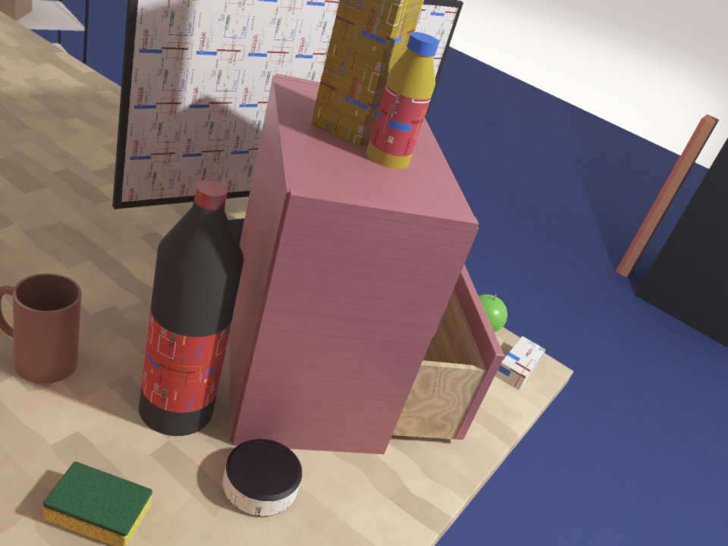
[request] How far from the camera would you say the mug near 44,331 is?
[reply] 80.9 centimeters
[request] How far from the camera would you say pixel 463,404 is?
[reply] 90.1 centimeters
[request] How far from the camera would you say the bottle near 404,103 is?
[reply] 72.5 centimeters
